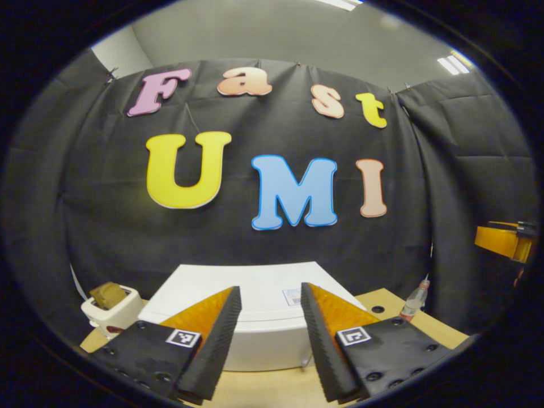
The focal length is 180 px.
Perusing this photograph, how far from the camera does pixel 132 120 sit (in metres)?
0.551

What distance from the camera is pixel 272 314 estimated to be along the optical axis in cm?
27.0

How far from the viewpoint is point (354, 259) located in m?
0.733

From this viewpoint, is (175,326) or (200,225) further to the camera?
(200,225)

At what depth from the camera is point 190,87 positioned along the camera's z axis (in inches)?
24.38

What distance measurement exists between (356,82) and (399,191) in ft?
2.577

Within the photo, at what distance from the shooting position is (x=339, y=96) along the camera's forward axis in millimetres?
757

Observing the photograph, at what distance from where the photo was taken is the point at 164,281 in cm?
56.1

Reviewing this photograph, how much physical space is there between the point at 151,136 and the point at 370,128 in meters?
1.066

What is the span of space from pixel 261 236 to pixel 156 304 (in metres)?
0.463

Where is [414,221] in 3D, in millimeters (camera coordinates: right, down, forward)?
(765, 98, 747)

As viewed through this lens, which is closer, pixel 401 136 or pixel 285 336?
pixel 285 336

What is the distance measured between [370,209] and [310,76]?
830mm

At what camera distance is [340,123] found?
0.763 metres

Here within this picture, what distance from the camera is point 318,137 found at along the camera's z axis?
73.7 centimetres

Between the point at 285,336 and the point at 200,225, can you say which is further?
the point at 200,225

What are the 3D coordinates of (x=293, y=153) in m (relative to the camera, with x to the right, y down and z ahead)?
(0.090, -0.233, 0.711)
